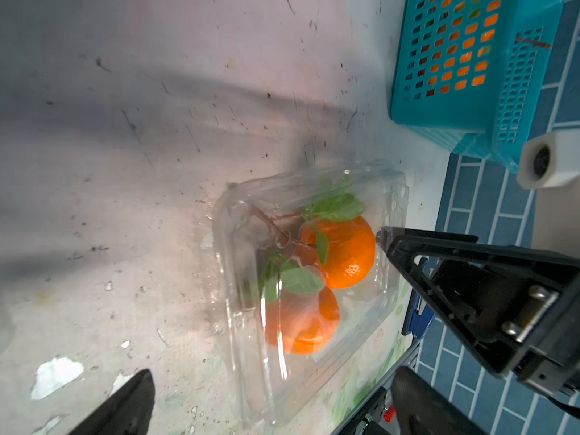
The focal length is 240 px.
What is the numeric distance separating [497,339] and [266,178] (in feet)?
0.55

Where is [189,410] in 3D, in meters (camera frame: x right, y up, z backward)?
(-0.077, -0.138, -0.172)

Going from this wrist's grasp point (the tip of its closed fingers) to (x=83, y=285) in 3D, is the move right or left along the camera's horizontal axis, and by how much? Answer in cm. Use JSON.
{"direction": "left", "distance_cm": 10.0}

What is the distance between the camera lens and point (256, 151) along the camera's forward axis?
181mm

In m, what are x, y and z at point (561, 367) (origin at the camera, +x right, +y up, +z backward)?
(0.124, -0.064, -0.117)

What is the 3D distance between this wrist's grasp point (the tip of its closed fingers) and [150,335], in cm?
9.8

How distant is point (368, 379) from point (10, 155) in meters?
0.52

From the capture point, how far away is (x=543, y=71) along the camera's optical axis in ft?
1.47

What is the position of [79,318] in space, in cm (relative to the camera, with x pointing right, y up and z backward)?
(-11.0, -4.9, -11.7)

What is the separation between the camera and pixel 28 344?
104 millimetres

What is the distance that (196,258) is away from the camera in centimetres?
15.9

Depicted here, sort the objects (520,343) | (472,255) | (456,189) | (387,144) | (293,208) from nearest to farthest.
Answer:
(520,343)
(472,255)
(293,208)
(387,144)
(456,189)

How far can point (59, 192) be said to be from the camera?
106 millimetres

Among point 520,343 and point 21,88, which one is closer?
point 21,88

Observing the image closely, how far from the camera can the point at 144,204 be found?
13.2 cm

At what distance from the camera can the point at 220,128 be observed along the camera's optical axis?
15.9 cm

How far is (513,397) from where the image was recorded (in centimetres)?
53.8

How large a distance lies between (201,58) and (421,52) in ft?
0.80

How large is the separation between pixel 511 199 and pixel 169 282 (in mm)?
661

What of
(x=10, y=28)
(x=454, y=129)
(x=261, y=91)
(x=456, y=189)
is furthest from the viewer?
(x=456, y=189)

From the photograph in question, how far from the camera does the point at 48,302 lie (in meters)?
0.11

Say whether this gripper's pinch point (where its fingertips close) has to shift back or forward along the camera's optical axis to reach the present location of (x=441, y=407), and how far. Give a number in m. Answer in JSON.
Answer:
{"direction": "back", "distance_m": 0.022}

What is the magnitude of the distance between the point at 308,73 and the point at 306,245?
0.436 feet

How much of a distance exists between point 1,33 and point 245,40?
11.6 centimetres

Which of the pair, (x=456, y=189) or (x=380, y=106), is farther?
(x=456, y=189)

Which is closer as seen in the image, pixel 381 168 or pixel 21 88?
pixel 21 88

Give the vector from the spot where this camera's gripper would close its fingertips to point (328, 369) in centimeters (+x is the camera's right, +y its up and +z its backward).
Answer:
(5.7, -13.4, -22.7)
